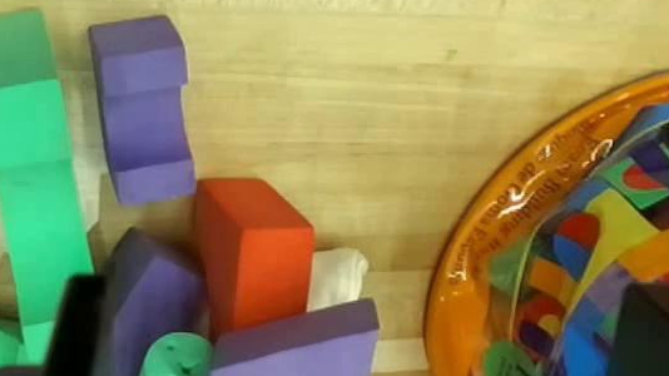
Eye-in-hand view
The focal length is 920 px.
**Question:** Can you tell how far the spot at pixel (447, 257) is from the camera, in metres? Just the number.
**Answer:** 0.550

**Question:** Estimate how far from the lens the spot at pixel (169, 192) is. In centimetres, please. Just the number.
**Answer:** 42.1

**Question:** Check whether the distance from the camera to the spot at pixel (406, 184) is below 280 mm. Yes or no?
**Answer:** No.

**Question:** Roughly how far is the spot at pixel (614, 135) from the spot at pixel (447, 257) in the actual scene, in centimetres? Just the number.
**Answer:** 11.1

